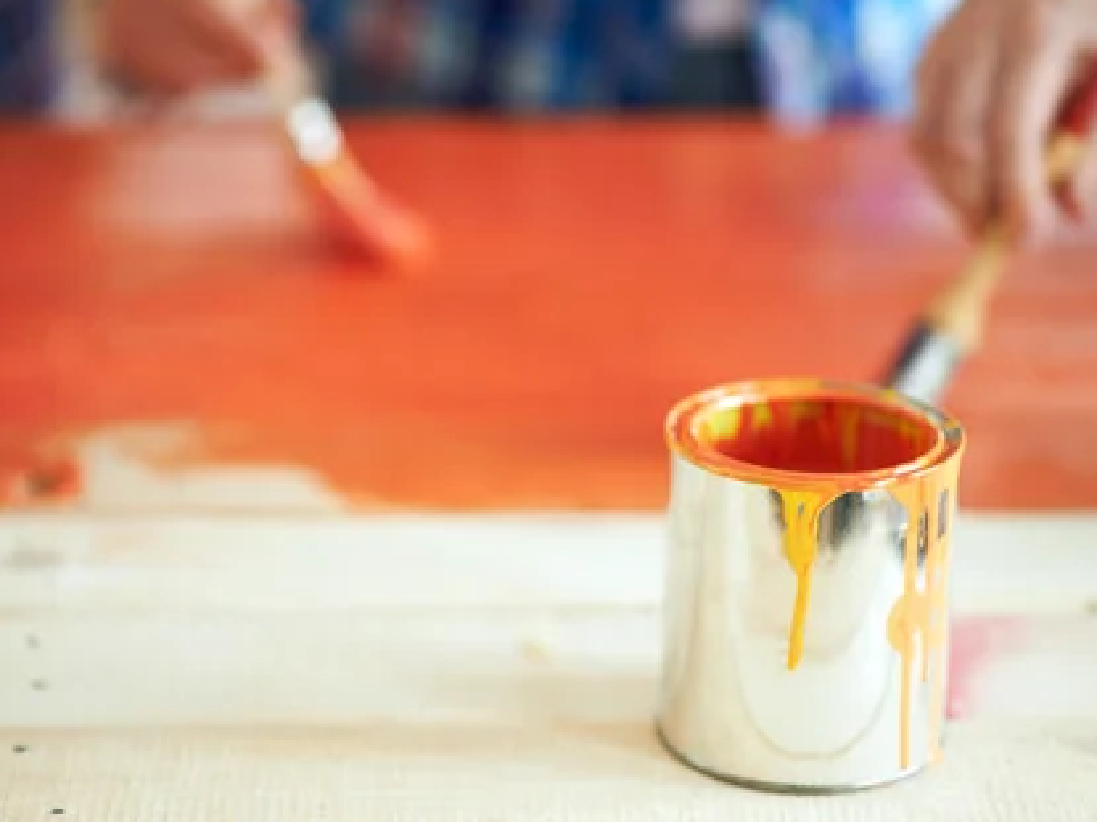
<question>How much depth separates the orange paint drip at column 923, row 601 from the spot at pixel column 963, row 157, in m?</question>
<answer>Around 0.25 m.</answer>
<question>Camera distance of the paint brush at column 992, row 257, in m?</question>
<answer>Around 1.21 m.</answer>
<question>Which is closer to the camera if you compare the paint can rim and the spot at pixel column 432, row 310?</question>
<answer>The paint can rim.</answer>
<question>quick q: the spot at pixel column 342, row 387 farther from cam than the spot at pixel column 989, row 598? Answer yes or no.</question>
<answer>Yes.</answer>
